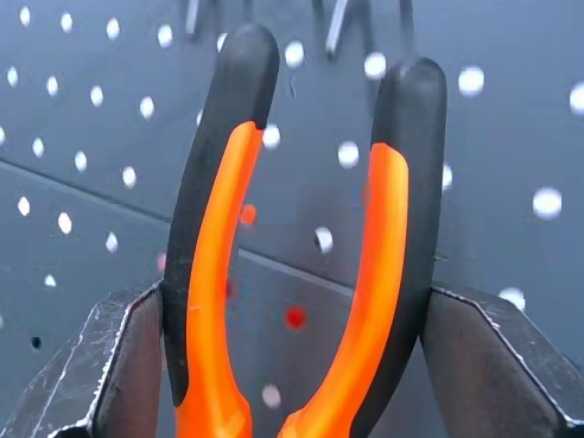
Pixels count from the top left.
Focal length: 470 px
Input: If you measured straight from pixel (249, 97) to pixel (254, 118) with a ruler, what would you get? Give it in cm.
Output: 0.4 centimetres
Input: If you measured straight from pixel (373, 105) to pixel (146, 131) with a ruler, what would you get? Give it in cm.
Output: 8.0 centimetres
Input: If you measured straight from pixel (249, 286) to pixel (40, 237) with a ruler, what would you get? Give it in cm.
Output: 9.4 centimetres
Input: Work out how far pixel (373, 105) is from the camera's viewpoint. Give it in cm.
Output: 13.9 centimetres
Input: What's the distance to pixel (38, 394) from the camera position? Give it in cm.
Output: 5.9 centimetres
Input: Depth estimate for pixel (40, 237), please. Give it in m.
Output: 0.180 metres
